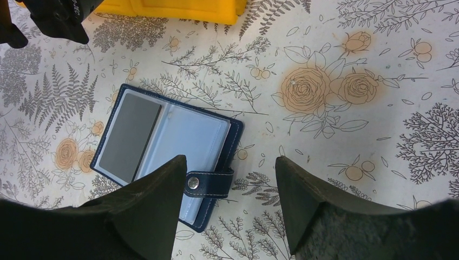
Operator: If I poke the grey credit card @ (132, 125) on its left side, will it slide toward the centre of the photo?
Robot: Yes
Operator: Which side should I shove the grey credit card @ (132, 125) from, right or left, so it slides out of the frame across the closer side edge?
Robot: Right
